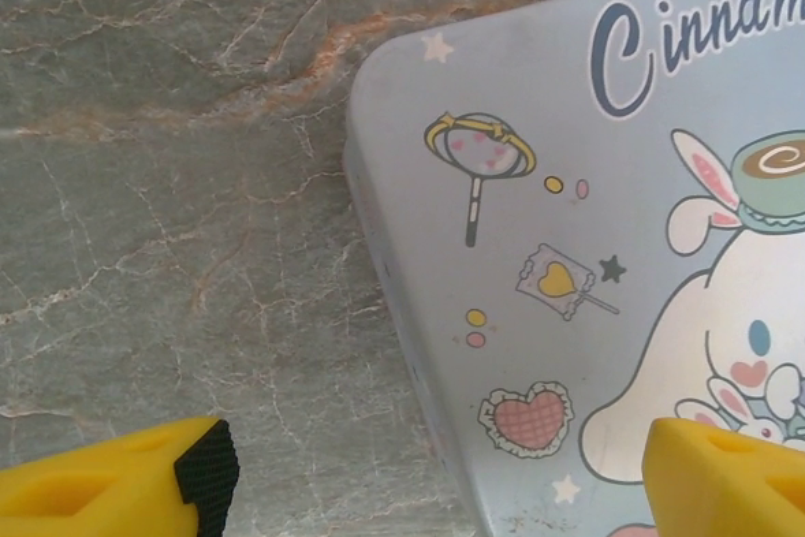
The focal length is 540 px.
The gripper-frame move from the fingertips to the pale blue tin at (547, 189) is 2 centimetres right, 4 centimetres up and 3 centimetres forward.
